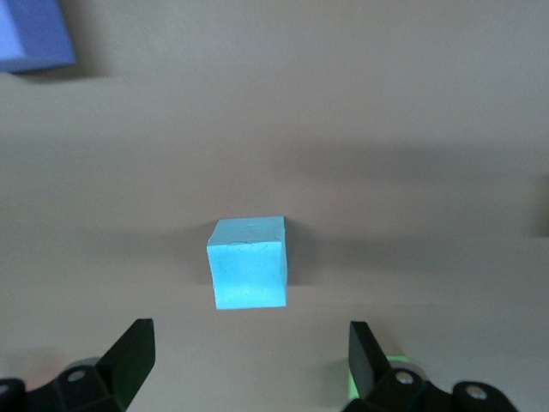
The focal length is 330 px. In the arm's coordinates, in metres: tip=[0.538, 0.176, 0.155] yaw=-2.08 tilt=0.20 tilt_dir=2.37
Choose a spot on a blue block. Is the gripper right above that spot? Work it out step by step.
Blue block: pixel (246, 248)
Spot straight below the gripper: (268, 240)
Error right in the image ≈ -0.017 m
Error up in the image ≈ -0.005 m
Image right, in the arm's axes = (cos(yaw), sin(yaw)) = (cos(-2.08), sin(-2.08)) = (-0.487, -0.873)
Image up, in the arm's axes = (-sin(yaw), cos(yaw)) = (0.873, -0.487)
Move = error right * image right + error up * image up = -0.017 * (-0.487, -0.873) + (-0.005) * (0.873, -0.487) = (0.004, 0.017) m
Target = tip + move = (0.538, 0.176) + (0.004, 0.017) = (0.542, 0.193) m
Distance to move = sqrt(0.004^2 + 0.017^2) = 0.017 m
Lined up (within 0.02 m)? 0.017 < 0.02, so yes
